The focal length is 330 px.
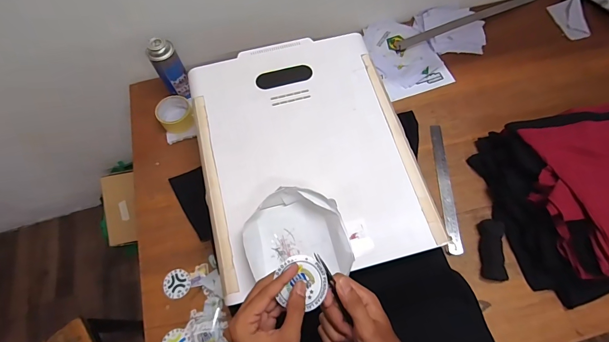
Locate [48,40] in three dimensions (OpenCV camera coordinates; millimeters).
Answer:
(-1082, -550, 1408)

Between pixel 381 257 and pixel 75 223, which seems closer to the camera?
pixel 381 257

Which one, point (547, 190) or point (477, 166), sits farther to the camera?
point (477, 166)

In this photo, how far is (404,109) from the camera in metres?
0.905

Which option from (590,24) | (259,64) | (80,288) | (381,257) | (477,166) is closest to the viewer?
(381,257)

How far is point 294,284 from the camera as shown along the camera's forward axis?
39.9cm

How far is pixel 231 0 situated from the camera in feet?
2.553

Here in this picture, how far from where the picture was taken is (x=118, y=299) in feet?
4.851

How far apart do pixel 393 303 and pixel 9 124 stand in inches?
66.63

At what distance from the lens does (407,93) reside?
90.9cm

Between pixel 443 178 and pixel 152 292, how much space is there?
0.706 meters

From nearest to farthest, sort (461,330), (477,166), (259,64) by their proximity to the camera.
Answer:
1. (461,330)
2. (259,64)
3. (477,166)

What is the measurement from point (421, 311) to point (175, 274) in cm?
51.1

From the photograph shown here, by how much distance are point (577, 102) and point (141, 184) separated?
1.169 meters

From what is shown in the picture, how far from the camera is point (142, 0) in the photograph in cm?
75.4

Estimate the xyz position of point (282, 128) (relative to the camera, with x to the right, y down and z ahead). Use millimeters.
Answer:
(-45, -87, 679)

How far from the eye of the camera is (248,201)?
61.4 centimetres

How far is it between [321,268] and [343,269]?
0.146m

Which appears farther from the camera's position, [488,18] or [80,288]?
[80,288]

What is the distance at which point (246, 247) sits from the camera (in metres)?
0.540

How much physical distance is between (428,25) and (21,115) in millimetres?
1675

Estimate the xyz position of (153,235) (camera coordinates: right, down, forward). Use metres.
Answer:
(-0.339, 0.146, 0.749)

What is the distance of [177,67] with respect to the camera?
0.835 meters
